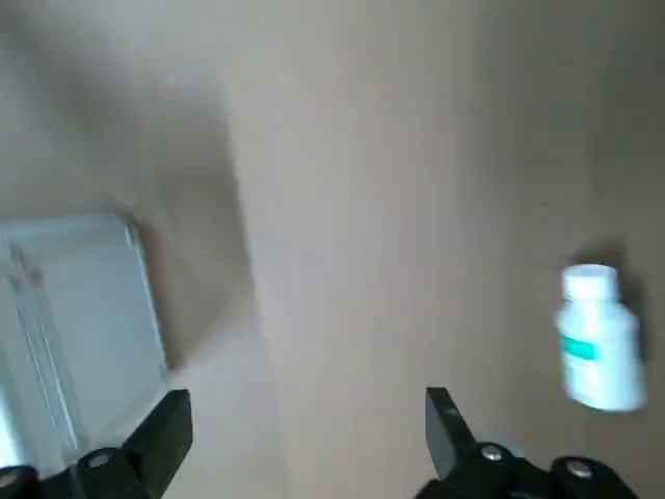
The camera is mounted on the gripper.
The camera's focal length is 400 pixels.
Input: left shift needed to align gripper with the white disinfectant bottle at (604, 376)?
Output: no
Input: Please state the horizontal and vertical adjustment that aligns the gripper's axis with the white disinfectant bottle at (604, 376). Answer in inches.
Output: right 7.9in / down 1.9in
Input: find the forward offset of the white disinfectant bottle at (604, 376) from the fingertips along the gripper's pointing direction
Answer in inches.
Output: 4.9in
